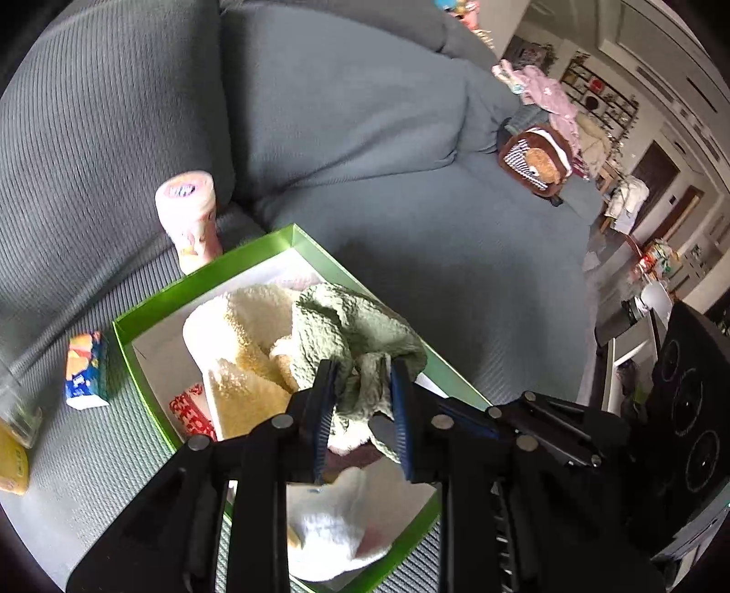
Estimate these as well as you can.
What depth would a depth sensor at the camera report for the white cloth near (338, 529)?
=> 10.6 centimeters
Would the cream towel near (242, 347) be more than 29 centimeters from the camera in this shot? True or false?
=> false
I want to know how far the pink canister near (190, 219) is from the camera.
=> 22.6 centimeters
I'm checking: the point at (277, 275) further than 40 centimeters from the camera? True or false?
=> false
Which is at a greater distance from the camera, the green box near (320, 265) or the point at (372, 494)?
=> the green box near (320, 265)
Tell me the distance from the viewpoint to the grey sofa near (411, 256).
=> 41.4 centimeters
